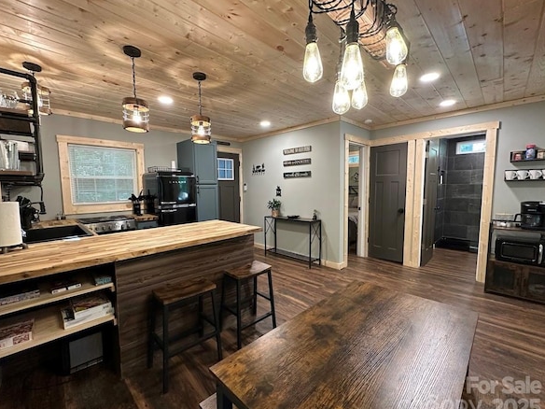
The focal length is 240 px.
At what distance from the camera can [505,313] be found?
2782mm

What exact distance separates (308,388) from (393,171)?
4.32 metres

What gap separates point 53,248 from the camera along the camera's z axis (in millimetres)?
1686

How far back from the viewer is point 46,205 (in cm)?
335

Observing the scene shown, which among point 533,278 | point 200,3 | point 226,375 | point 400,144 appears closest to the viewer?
point 226,375

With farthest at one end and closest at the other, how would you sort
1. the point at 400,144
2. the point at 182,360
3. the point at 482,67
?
1. the point at 400,144
2. the point at 482,67
3. the point at 182,360

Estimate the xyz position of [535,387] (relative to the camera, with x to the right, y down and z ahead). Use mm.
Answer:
(1863, 1298, 1791)

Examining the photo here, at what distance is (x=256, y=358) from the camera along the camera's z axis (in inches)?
40.0

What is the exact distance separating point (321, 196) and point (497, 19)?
2925 millimetres

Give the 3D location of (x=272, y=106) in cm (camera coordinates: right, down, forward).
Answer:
(0, -138, 348)

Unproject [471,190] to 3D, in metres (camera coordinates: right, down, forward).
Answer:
(4.28, -0.30, 5.43)

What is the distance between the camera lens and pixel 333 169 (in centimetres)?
411

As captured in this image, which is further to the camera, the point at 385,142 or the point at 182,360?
the point at 385,142

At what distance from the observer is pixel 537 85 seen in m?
2.84

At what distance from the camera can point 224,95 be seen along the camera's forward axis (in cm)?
302

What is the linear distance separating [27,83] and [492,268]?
5376 mm

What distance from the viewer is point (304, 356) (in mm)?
1037

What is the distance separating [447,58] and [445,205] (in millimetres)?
4555

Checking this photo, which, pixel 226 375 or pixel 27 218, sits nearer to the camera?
pixel 226 375

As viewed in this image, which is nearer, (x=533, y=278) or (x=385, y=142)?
(x=533, y=278)

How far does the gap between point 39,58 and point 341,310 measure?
311 centimetres

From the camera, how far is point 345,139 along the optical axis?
413 cm

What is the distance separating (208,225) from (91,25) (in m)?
1.89
